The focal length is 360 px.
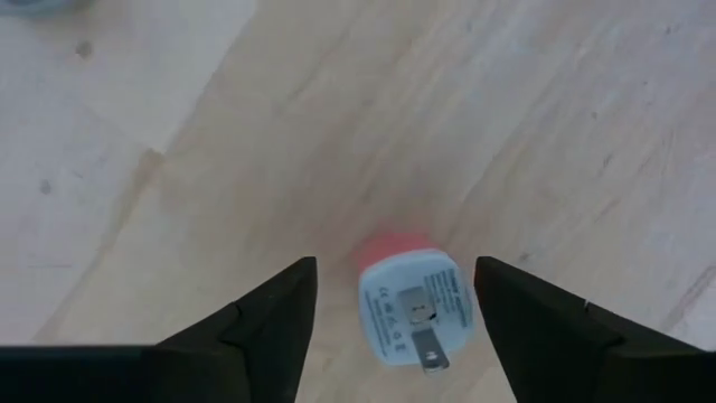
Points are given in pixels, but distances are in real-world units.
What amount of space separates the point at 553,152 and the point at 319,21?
0.287ft

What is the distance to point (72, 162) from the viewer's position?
0.374ft

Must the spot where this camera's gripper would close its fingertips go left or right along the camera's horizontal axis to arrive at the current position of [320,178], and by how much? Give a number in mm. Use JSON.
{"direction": "left", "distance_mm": 23}

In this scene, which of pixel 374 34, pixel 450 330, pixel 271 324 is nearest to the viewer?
pixel 271 324

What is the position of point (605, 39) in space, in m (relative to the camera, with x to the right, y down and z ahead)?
(0.080, -0.054, 0.117)

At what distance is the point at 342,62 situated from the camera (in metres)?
0.114

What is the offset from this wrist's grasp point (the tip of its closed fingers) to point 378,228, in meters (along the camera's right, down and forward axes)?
(-0.004, -0.011, 0.013)

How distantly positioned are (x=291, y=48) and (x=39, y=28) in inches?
2.93

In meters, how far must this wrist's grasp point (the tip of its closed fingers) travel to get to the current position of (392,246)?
0.008

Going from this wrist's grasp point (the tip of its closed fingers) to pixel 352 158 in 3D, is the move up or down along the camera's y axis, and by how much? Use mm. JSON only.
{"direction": "up", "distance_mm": 34}

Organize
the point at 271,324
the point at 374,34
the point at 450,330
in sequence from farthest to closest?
the point at 374,34, the point at 450,330, the point at 271,324

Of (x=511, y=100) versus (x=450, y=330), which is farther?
(x=511, y=100)

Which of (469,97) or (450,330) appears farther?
(469,97)

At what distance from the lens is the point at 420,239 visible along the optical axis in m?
0.118

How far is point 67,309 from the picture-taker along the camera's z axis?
122 mm

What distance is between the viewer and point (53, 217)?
11.7 cm

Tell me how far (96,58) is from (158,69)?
0.72 inches

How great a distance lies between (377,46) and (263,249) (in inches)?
2.96

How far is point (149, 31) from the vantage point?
109 millimetres

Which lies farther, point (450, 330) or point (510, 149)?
point (510, 149)

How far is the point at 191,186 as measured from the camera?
0.385 feet

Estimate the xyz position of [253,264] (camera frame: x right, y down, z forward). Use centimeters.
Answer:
(-3.6, 2.0, 12.3)

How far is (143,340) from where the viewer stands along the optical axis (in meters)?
0.125

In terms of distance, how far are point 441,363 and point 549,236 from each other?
2.50 inches

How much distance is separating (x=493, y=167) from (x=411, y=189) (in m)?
0.029

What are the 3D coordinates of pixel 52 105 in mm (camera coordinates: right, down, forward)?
(-96, -31, 111)

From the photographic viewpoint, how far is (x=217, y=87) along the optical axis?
0.113m
